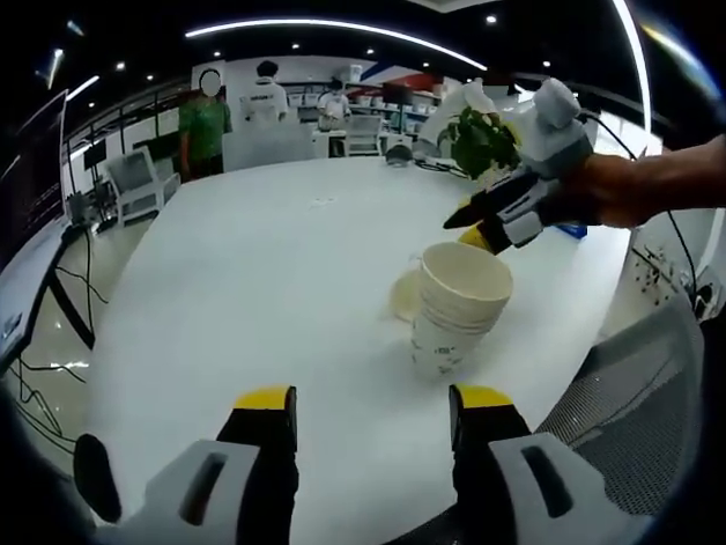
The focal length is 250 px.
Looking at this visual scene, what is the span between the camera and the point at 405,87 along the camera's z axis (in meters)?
3.078

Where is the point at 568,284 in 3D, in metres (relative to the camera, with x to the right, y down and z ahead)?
(0.395, 0.022, 0.349)

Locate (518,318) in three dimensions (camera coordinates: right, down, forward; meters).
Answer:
(0.212, 0.063, 0.281)

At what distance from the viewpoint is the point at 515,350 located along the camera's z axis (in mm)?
240

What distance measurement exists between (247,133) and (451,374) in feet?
3.699

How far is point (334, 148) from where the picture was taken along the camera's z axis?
107.38 inches

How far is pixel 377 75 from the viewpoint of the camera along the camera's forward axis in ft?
12.901

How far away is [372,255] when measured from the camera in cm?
39.0

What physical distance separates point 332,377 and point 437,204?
538 mm

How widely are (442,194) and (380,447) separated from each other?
68.5 cm

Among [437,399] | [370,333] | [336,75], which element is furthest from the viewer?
[336,75]

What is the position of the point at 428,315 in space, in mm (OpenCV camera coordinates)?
(48, 32, 174)

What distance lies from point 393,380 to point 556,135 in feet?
0.868

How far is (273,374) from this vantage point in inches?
8.40

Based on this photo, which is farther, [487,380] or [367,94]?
[367,94]

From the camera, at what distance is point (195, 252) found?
381 millimetres

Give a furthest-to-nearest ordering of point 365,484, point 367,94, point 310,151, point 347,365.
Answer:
point 367,94 > point 310,151 > point 347,365 > point 365,484

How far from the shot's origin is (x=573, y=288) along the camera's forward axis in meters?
0.338

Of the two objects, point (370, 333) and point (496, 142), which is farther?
point (496, 142)

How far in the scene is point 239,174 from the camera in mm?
854

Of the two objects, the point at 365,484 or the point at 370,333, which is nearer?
the point at 365,484

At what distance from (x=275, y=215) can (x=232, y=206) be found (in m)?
0.164

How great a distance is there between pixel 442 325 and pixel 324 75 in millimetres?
5140
